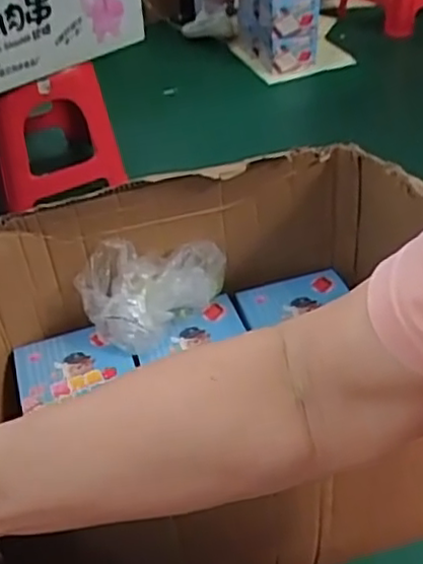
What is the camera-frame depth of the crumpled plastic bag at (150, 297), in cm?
87.0
